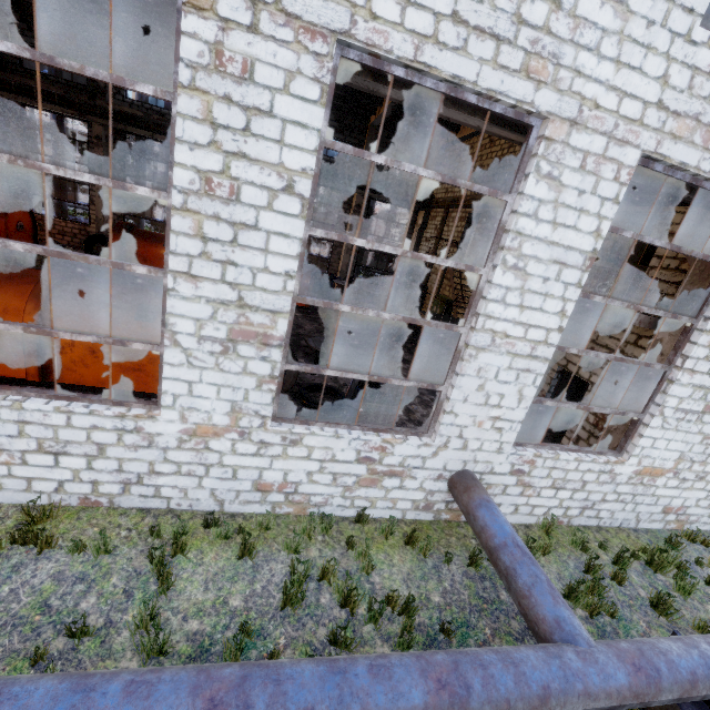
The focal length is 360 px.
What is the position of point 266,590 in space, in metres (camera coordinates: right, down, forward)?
(-1.25, 3.35, 5.04)

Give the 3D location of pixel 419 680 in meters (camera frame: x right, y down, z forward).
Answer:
(0.60, 3.03, 3.30)

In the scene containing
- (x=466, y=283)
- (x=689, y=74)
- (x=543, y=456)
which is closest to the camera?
(x=689, y=74)

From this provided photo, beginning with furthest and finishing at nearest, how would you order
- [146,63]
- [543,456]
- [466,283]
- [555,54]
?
[146,63] > [466,283] > [543,456] > [555,54]

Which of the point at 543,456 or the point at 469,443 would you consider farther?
the point at 543,456

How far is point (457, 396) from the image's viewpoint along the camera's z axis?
6.09 metres

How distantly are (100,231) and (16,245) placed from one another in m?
18.7

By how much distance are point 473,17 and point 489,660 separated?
278 inches

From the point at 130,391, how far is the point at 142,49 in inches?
749

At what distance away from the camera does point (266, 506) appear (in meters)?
6.25

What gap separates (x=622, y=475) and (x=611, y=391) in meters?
2.22

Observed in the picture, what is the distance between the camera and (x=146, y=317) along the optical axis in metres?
7.66

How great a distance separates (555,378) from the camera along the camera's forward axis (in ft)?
35.3

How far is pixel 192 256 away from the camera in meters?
4.56

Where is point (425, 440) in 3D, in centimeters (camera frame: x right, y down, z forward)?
(126, 154, 636)

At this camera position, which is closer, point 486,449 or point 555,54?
point 555,54

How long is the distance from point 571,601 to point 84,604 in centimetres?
729

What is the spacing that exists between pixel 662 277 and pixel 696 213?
4.61ft

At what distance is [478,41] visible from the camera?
423cm

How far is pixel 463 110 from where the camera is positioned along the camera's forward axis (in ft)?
17.0

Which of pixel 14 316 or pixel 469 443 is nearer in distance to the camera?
pixel 469 443

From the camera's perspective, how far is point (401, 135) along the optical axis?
20828 mm

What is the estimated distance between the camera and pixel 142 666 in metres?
3.84
